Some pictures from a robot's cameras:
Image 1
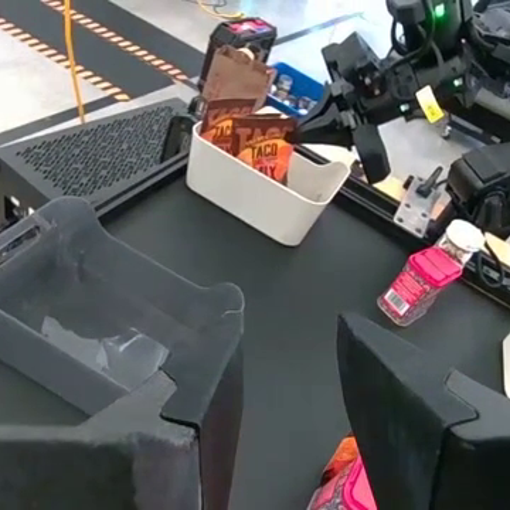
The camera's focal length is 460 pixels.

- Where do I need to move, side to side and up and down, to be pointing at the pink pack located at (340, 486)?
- Go 5.5 cm right and 20.5 cm down.
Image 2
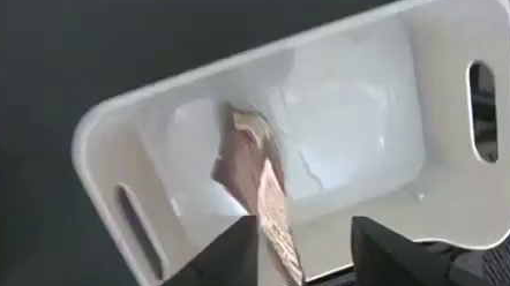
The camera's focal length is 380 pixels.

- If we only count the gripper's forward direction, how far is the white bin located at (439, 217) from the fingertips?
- 11.1 cm forward.
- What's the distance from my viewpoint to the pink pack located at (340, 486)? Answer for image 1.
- It's roughly 32.2 cm from the lens.
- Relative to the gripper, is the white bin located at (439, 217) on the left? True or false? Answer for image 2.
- False.
